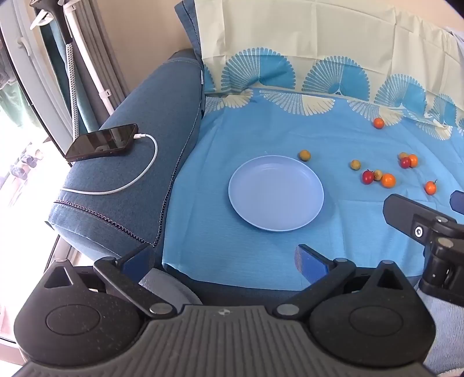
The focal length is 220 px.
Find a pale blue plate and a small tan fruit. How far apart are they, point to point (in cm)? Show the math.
Pale blue plate: at (274, 192), depth ≈ 44.2 cm
Small tan fruit: at (355, 164), depth ≈ 45.4 cm
Gap in the image plane ≈ 22.4 cm
Depth gap = 45.4 - 44.2 = 1.2 cm
Straight-line distance = √(gap in the image plane² + depth gap²) = √(22.4² + 1.2²) = 22.4 cm
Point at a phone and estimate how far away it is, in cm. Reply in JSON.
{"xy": [110, 141], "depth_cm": 34.6}
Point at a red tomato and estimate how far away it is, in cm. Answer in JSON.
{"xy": [368, 176], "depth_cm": 42.4}
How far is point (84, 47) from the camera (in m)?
0.505
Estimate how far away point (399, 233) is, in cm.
34.2
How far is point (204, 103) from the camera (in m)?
0.680
